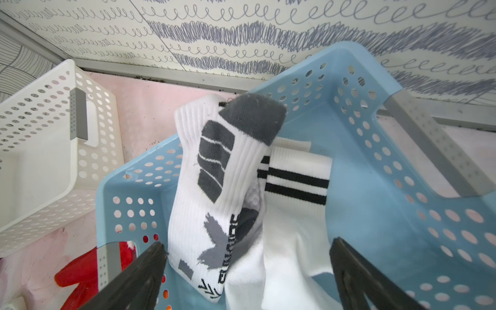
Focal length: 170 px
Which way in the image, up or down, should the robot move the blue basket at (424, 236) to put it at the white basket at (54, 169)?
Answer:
Up.
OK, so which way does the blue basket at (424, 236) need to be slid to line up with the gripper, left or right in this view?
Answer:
Left.
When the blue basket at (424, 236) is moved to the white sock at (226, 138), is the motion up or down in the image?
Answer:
Up.
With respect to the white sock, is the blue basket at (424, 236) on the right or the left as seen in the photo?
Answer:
Right.
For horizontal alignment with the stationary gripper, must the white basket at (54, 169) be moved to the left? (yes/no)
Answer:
No.
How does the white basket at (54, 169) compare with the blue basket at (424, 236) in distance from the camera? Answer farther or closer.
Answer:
Farther.
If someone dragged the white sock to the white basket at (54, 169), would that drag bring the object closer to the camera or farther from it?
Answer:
Farther.
